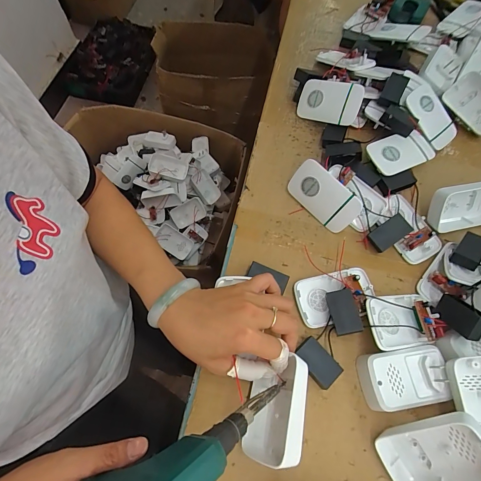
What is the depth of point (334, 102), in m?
0.458
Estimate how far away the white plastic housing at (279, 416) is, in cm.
29.7
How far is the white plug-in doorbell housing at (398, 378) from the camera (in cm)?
32.1
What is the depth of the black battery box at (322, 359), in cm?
32.9
